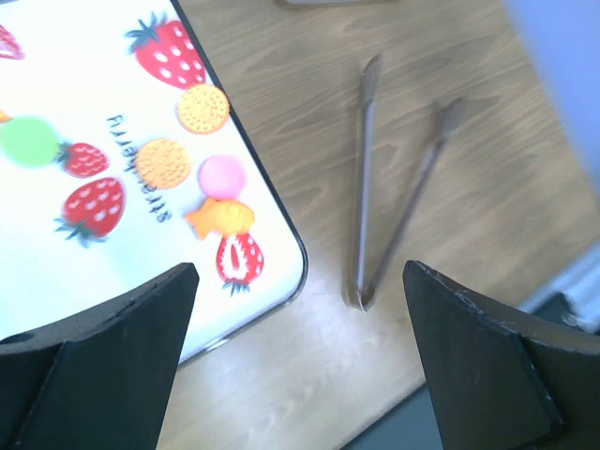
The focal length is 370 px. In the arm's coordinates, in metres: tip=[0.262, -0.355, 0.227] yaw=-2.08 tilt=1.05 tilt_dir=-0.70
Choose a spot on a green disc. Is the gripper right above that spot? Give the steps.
Green disc: pixel (30, 141)
Spot straight below the gripper: (233, 276)
Error right in the picture ≈ -0.174 m
Error up in the picture ≈ 0.115 m
Picture right, in the arm's axes = (cos(yaw), sin(yaw)) = (cos(-2.08), sin(-2.08)) = (-0.487, -0.873)
Picture up, in the arm's axes = (-sin(yaw), cos(yaw)) = (0.873, -0.487)
Move = error right × picture right + error up × picture up = -0.174 × (-0.487, -0.873) + 0.115 × (0.873, -0.487) = (0.185, 0.096) m
New position = tip + move = (0.262, -0.355) + (0.185, 0.096) = (0.447, -0.259) m
Distance to move = √(0.185² + 0.096²) = 0.208 m
Lined up (within 0.02 m)? 0.208 ≥ 0.02, so no
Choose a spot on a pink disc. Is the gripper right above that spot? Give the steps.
Pink disc: pixel (221, 173)
Spot straight below the gripper: (233, 276)
Error right in the picture ≈ -0.013 m
Error up in the picture ≈ 0.098 m
Picture right, in the arm's axes = (cos(yaw), sin(yaw)) = (cos(-2.08), sin(-2.08)) = (-0.487, -0.873)
Picture up, in the arm's axes = (-sin(yaw), cos(yaw)) = (0.873, -0.487)
Move = error right × picture right + error up × picture up = -0.013 × (-0.487, -0.873) + 0.098 × (0.873, -0.487) = (0.092, -0.036) m
New position = tip + move = (0.262, -0.355) + (0.092, -0.036) = (0.354, -0.391) m
Distance to move = √(0.092² + (-0.036)²) = 0.099 m
Lined up (within 0.02 m)? 0.099 ≥ 0.02, so no
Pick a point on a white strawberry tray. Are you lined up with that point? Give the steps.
White strawberry tray: pixel (124, 187)
Spot straight below the gripper: (233, 276)
Error right in the picture ≈ -0.100 m
Error up in the picture ≈ 0.081 m
Picture right, in the arm's axes = (cos(yaw), sin(yaw)) = (cos(-2.08), sin(-2.08)) = (-0.487, -0.873)
Picture up, in the arm's axes = (-sin(yaw), cos(yaw)) = (0.873, -0.487)
Move = error right × picture right + error up × picture up = -0.100 × (-0.487, -0.873) + 0.081 × (0.873, -0.487) = (0.119, 0.048) m
New position = tip + move = (0.262, -0.355) + (0.119, 0.048) = (0.381, -0.307) m
Distance to move = √(0.119² + 0.048²) = 0.128 m
Lined up (within 0.02 m)? 0.128 ≥ 0.02, so no
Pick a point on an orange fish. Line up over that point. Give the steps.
Orange fish: pixel (228, 217)
Spot straight below the gripper: (233, 276)
Error right in the picture ≈ -0.007 m
Error up in the picture ≈ 0.054 m
Picture right, in the arm's axes = (cos(yaw), sin(yaw)) = (cos(-2.08), sin(-2.08)) = (-0.487, -0.873)
Picture up, in the arm's axes = (-sin(yaw), cos(yaw)) = (0.873, -0.487)
Move = error right × picture right + error up × picture up = -0.007 × (-0.487, -0.873) + 0.054 × (0.873, -0.487) = (0.051, -0.020) m
New position = tip + move = (0.262, -0.355) + (0.051, -0.020) = (0.313, -0.375) m
Distance to move = √(0.051² + (-0.020)²) = 0.055 m
Already lined up (within 0.02 m)? 0.055 ≥ 0.02, so no
